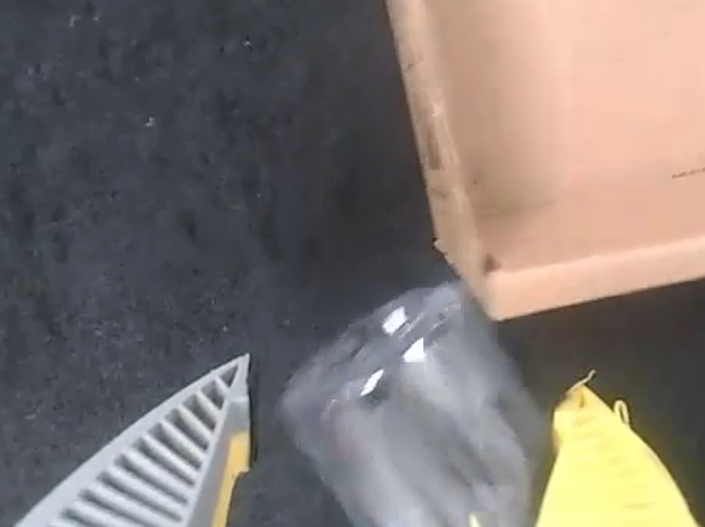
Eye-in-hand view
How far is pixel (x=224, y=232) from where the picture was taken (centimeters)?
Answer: 16 centimeters
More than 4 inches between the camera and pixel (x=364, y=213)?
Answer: Yes
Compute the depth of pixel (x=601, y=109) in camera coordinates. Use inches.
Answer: 6 inches
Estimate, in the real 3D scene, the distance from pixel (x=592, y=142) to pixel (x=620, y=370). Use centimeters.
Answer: 5 centimeters
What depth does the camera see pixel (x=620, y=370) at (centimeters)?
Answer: 16 centimeters
